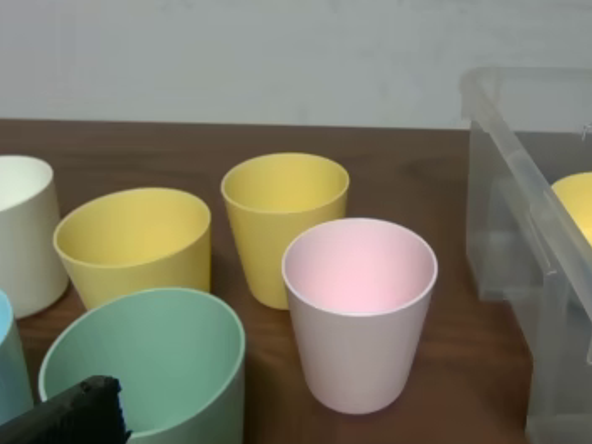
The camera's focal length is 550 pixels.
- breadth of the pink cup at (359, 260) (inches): 3
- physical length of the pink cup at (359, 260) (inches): 4
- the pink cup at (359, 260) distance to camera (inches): 12
